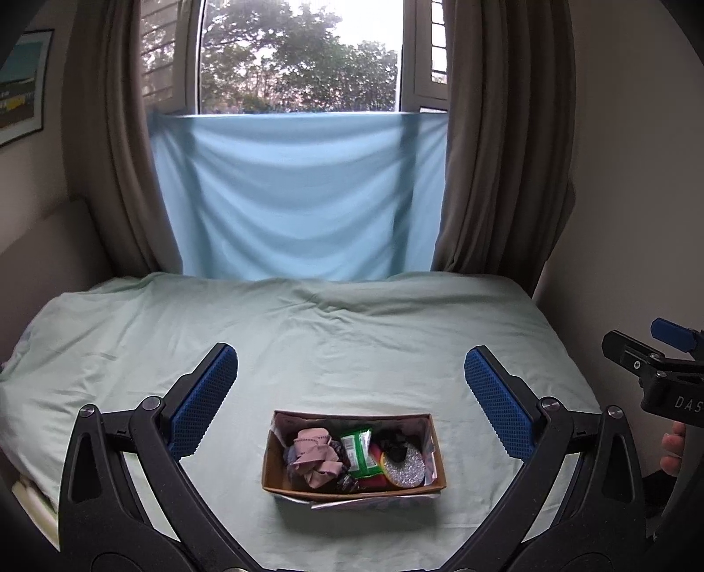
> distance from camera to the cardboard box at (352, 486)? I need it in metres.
0.356
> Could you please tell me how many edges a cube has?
Twelve edges
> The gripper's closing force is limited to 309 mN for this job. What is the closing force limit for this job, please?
309 mN
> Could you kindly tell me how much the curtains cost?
I can't tell from a photo.
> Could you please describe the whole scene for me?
A bed with a pale green sheet stands in front of a window with dark curtains, and a light blue cloth covers the lower part of the window. On the bed is an open cardboard box holding assorted items, including a pink cloth and a green and white packet. Black gripper fingers with blue pads reach in from the bottom of the view, and part of another device and a hand are visible on the right.
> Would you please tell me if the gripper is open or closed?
The gripper is open.
